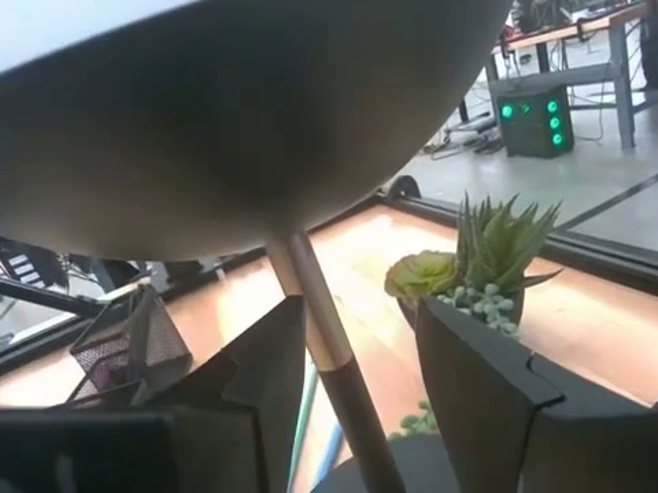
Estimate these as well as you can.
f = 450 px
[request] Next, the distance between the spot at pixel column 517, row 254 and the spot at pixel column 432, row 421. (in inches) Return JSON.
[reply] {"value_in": 5.5}
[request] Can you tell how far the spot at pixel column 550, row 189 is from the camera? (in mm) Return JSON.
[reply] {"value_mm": 2528}
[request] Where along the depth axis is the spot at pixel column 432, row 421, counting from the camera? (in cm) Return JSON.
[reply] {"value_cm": 31.8}
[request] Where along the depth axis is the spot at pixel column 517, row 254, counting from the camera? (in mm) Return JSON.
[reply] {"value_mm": 337}
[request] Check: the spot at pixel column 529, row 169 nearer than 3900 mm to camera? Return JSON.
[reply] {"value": true}
